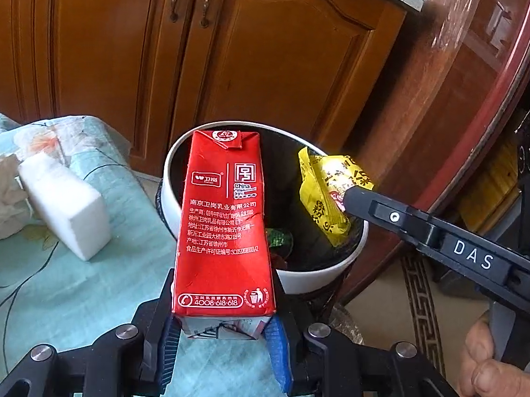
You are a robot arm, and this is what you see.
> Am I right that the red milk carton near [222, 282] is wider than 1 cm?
Yep.
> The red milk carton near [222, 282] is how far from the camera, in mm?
Roughly 91 mm from the viewpoint.
